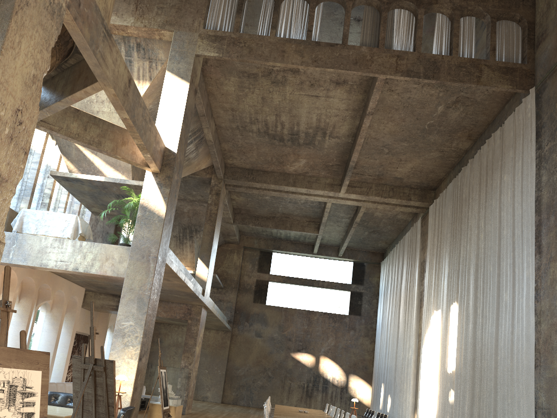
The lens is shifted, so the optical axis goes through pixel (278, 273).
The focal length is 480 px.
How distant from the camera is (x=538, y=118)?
35.2 ft

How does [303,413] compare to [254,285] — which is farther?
[254,285]

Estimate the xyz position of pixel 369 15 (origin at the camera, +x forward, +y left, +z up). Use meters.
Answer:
(11.94, -2.26, 6.44)

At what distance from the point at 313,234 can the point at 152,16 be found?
13.8 m

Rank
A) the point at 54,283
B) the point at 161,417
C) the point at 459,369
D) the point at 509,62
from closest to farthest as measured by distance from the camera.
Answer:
the point at 161,417 → the point at 509,62 → the point at 459,369 → the point at 54,283

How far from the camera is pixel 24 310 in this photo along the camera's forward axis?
44.0ft

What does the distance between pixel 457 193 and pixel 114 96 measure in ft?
36.5

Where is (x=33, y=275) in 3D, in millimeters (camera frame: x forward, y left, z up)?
(13362, 6850, -56)

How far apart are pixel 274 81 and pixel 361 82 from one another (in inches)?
90.9

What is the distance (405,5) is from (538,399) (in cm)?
957

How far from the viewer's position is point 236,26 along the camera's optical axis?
11.5 m

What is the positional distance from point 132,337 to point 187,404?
759cm

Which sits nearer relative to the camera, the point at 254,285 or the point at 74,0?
the point at 74,0

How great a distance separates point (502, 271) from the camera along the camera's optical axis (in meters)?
11.3

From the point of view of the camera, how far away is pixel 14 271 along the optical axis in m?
12.4

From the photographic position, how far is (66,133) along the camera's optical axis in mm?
9439

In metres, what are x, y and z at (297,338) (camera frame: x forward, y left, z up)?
(26.54, -1.04, -3.58)

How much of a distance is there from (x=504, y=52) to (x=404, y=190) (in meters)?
7.00

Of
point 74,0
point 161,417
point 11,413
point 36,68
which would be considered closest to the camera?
point 11,413

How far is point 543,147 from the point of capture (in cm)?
1036

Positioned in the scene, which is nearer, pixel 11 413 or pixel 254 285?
pixel 11 413

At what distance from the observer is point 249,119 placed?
15.0m

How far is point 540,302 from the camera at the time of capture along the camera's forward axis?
9697 mm
